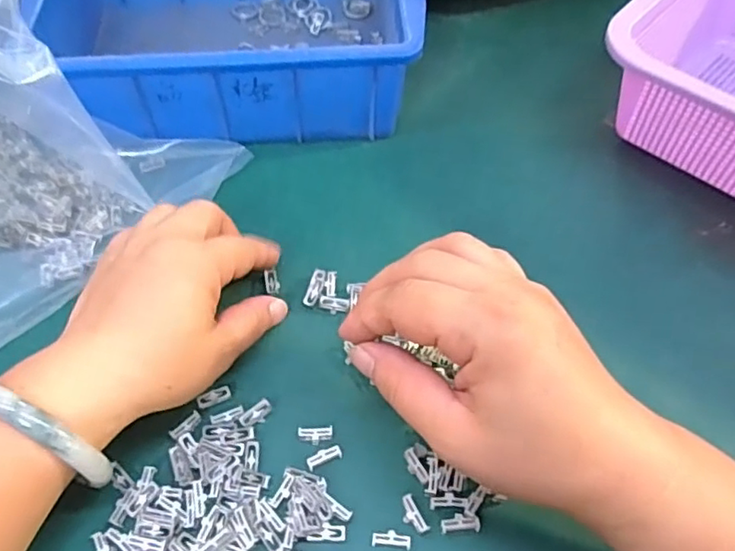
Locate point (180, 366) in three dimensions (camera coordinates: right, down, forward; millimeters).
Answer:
(-81, 39, 248)

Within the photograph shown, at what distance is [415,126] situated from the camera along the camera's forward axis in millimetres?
400

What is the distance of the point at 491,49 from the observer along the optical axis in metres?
0.456

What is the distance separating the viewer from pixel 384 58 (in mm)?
337

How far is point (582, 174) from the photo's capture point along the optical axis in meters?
0.379

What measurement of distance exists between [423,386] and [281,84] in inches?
8.56

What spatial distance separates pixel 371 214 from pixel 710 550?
0.232 meters

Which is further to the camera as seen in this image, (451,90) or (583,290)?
(451,90)

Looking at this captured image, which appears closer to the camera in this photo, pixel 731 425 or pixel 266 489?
pixel 266 489

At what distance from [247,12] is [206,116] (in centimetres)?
14.1

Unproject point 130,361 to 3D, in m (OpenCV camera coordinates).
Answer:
(-0.098, 0.036, 0.235)

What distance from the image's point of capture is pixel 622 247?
0.352 metres

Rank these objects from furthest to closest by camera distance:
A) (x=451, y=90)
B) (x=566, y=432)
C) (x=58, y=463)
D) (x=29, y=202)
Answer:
(x=451, y=90) > (x=29, y=202) > (x=58, y=463) > (x=566, y=432)

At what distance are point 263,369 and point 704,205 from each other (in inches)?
10.85

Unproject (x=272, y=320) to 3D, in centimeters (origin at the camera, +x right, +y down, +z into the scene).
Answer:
(-5.0, 2.4, 30.3)

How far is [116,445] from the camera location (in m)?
0.268

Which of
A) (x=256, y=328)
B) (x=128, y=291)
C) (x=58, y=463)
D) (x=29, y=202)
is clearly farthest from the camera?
(x=29, y=202)

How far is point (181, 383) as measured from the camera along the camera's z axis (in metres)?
0.248

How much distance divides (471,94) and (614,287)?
0.170 metres

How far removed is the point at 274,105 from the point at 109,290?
170mm

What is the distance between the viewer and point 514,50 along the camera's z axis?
1.496 feet

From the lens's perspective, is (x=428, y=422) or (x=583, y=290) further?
(x=583, y=290)

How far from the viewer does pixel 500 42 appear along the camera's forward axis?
46.1 centimetres
